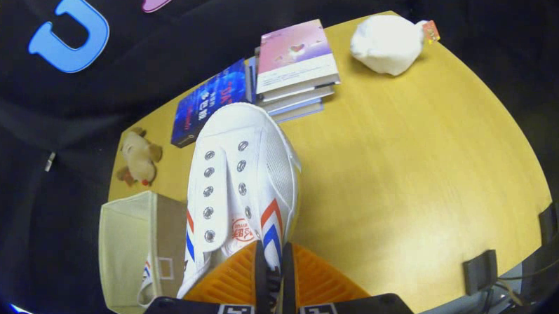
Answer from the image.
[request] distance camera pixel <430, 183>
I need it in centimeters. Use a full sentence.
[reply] Pixel <430, 183> has a depth from the camera of 30.5 cm.
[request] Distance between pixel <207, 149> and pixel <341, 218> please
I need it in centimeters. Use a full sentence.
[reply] The distance of pixel <207, 149> from pixel <341, 218> is about 26.1 cm.
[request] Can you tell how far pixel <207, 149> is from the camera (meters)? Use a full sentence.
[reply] Pixel <207, 149> lies at roughly 0.177 m from the camera.
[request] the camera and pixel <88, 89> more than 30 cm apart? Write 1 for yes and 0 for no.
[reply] 1
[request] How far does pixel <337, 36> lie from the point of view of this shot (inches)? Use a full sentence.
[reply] Relative to the camera, pixel <337, 36> sits at a depth of 22.7 in.
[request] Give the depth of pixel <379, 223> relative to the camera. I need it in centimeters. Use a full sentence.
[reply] From the viewpoint of this photo, pixel <379, 223> is 31.7 cm away.
